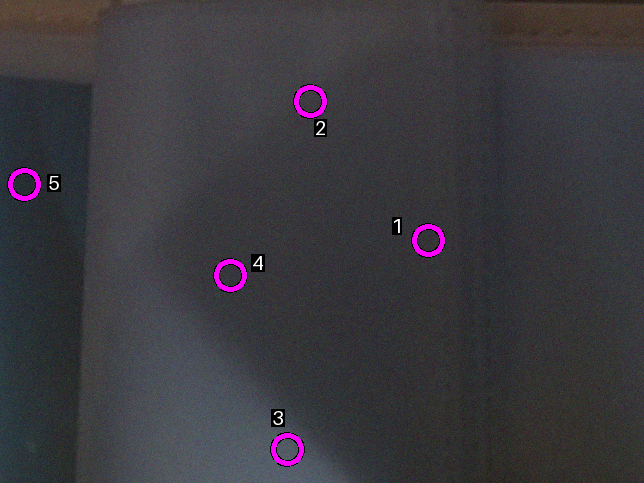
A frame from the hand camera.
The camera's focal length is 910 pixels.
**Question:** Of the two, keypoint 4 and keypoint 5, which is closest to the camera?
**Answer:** Keypoint 4

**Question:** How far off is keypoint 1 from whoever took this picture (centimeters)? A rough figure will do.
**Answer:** 9 cm

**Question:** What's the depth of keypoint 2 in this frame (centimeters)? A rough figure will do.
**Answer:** 10 cm

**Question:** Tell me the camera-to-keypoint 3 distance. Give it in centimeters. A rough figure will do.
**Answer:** 10 cm

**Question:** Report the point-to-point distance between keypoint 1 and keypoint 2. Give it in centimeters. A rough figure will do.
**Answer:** 2 cm

